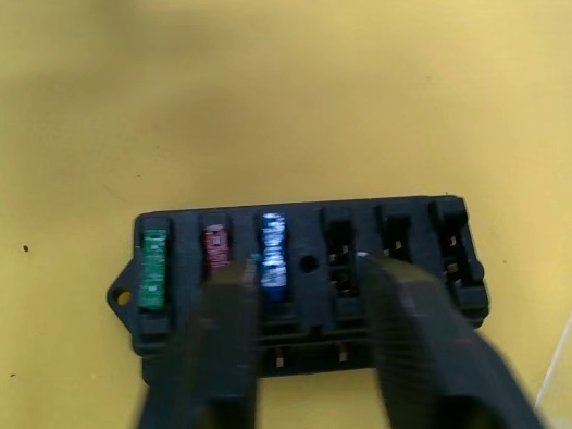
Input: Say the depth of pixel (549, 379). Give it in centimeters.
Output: It's 13.1 cm away.
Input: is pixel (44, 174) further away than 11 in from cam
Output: No.
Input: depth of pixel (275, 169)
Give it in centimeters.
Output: 15.2 cm or so.
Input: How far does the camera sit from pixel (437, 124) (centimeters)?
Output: Roughly 16.8 cm from the viewpoint.
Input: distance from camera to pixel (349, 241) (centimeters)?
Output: Somewhere near 11.9 cm.
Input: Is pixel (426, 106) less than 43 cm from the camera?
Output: Yes.
